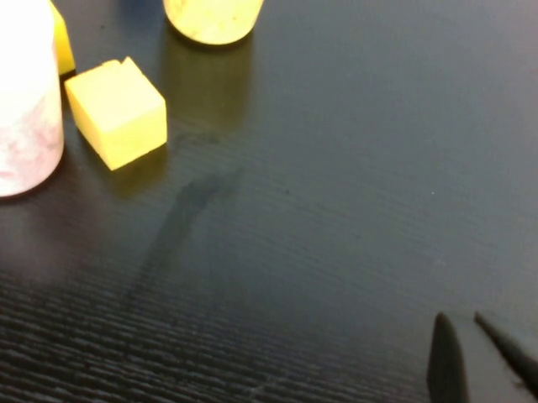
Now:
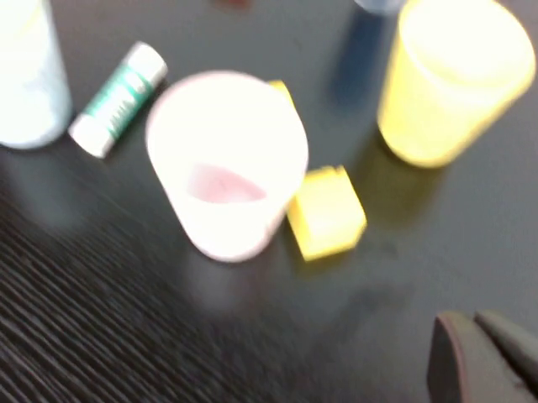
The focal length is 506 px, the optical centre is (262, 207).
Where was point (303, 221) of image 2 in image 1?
[92, 120]
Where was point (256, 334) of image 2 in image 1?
[72, 267]
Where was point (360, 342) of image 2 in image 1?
[198, 241]
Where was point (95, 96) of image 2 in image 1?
out of view
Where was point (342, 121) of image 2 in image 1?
[123, 14]
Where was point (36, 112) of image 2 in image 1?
out of view
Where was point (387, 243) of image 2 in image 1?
[204, 132]
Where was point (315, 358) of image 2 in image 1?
[150, 272]
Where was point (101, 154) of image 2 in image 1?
out of view
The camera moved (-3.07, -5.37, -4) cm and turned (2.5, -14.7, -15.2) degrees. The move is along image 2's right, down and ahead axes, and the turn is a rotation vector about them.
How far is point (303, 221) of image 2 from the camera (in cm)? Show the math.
Same point in image 1: (92, 120)
Lens distortion: small
Without the rotation = (92, 120) rotated by (-2.5, 14.7, 15.2) degrees = (251, 123)
Disparity in y = 123 - 221 = -98 px
Pixels from centre = 123 - 207 = -84 px
Depth = (focal length · move down - pixels from centre · move ahead) / disparity = (506 · (-5.37) - (-84) · (-4)) / (-98) = (-2717.22 - 336) / (-98) = -3053.22 / (-98) = 31.2 cm
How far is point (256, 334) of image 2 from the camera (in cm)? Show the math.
Same point in image 1: (72, 267)
Lens distortion: small
Without the rotation = (72, 267) rotated by (-2.5, 14.7, 15.2) degrees = (197, 252)
Disparity in y = 252 - 334 = -82 px
Pixels from centre = 252 - 207 = 45 px
Depth = (focal length · move down - pixels from centre · move ahead) / disparity = (506 · (-5.37) - 45 · (-4)) / (-82) = (-2717.22 - (-180)) / (-82) = -2537.22 / (-82) = 30.9 cm
